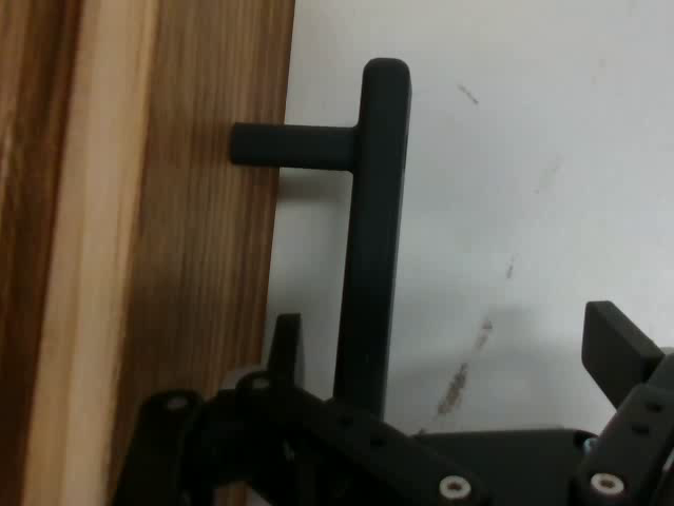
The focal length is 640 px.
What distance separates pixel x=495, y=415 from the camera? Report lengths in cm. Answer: 23.3 cm
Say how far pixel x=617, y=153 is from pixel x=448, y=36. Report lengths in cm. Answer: 7.6 cm
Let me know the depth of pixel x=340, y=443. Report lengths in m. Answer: 0.108 m
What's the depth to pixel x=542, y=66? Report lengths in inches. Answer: 9.4 in
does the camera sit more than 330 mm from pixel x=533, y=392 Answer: No
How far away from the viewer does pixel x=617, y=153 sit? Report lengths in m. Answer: 0.233 m
